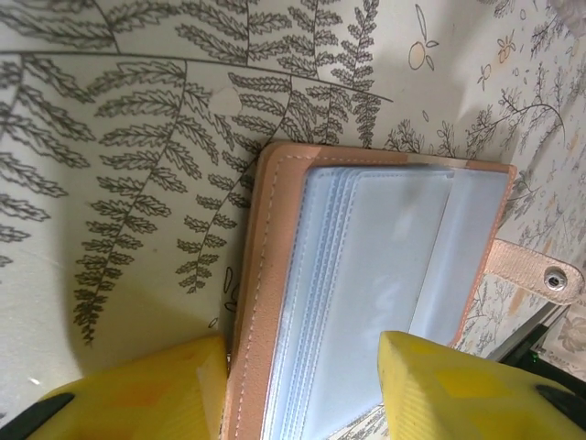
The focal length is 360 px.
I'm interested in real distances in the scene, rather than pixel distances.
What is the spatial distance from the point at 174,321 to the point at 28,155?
0.045 meters

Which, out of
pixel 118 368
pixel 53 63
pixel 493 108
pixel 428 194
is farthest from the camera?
pixel 493 108

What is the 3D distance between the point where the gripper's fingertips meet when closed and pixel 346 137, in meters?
0.059

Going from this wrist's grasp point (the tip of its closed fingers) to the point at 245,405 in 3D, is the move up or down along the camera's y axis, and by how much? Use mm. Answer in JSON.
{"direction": "down", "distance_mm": 17}

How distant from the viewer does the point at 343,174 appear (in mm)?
87

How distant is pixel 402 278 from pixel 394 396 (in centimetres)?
5.0

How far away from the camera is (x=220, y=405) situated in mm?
86

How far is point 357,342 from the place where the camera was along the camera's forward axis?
0.115m

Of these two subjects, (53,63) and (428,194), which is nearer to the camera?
(53,63)

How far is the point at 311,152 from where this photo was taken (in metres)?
0.084

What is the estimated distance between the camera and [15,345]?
2.42 inches

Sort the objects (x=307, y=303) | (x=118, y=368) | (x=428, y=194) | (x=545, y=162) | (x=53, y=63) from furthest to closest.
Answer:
(x=545, y=162) → (x=428, y=194) → (x=307, y=303) → (x=118, y=368) → (x=53, y=63)

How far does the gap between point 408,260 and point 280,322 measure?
0.053 meters

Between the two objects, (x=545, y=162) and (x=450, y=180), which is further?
(x=545, y=162)

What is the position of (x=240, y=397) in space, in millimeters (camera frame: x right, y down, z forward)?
(-15, 48, 97)

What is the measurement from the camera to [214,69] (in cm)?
6.9

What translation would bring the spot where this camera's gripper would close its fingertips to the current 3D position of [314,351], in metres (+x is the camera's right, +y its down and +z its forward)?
(0.004, 0.004, 0.009)

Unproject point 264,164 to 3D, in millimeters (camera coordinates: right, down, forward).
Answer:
(-7, -12, 79)

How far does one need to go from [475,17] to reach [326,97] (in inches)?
2.97

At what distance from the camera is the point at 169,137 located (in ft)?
0.221

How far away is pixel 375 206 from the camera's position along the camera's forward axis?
9.9 cm

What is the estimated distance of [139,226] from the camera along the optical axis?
0.227 ft

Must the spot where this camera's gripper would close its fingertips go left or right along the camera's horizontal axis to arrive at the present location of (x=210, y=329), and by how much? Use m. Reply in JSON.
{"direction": "left", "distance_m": 0.024}

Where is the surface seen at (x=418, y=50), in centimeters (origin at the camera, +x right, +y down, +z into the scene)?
(3.8, -5.2, 10.8)

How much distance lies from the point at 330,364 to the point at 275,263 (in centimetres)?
4.3

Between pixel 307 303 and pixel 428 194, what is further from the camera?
pixel 428 194
